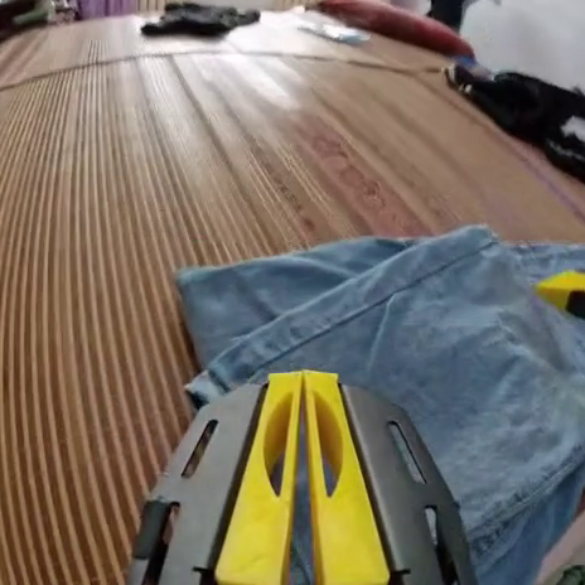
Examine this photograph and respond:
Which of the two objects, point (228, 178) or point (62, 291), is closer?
point (62, 291)

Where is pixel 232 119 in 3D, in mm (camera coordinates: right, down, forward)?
(-102, -306, 595)

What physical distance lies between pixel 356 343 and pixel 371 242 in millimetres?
120

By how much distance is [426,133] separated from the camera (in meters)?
0.726

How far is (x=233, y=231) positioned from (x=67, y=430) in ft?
0.881

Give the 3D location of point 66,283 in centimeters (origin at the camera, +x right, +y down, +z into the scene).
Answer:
(-22.1, -1.9, 31.3)

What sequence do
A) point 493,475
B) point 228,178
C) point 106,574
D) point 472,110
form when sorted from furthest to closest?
1. point 472,110
2. point 228,178
3. point 493,475
4. point 106,574

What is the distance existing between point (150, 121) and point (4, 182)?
0.251 metres

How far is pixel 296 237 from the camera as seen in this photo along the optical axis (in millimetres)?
418

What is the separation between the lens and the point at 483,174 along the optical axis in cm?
65.8

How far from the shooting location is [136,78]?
2.243ft

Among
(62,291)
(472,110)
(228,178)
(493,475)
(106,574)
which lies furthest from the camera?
(472,110)

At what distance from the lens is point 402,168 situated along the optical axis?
0.584 m

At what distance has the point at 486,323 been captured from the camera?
313 mm

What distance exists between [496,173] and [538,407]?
0.579 metres

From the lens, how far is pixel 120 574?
0.164 meters

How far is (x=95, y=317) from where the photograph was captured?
294 millimetres

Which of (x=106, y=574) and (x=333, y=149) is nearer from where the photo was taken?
(x=106, y=574)

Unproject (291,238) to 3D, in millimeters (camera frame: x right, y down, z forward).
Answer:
(-1, -62, 414)

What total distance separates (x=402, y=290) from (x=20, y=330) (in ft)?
1.149

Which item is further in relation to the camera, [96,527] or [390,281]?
[390,281]

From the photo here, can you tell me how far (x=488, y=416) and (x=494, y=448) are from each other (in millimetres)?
28

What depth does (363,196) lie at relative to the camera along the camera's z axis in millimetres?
501
